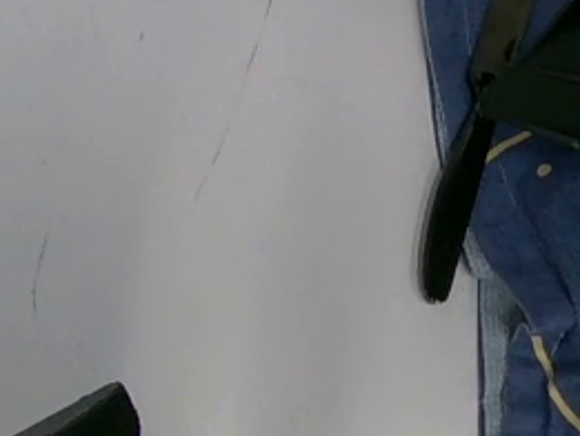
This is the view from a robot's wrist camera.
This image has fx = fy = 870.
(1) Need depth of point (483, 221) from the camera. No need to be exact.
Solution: 35cm
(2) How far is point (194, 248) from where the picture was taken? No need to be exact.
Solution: 34cm
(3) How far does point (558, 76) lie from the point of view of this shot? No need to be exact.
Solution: 30cm
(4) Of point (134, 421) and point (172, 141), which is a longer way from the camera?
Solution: point (172, 141)
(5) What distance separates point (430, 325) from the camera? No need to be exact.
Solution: 35cm
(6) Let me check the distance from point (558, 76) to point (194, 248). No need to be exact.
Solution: 15cm
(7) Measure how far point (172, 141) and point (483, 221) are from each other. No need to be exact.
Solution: 13cm
